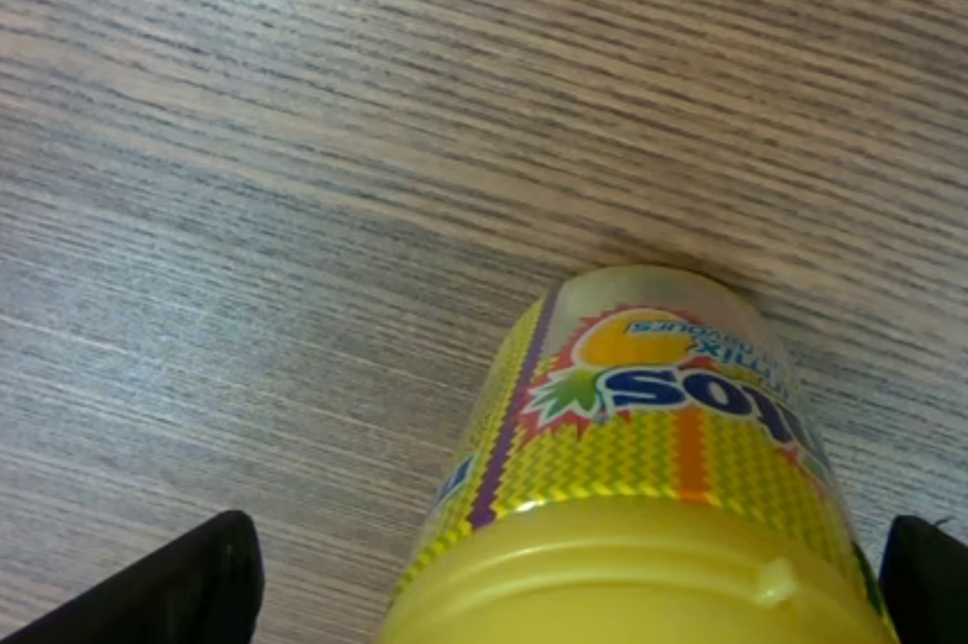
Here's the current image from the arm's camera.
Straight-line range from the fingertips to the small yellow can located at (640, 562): 34 millimetres.
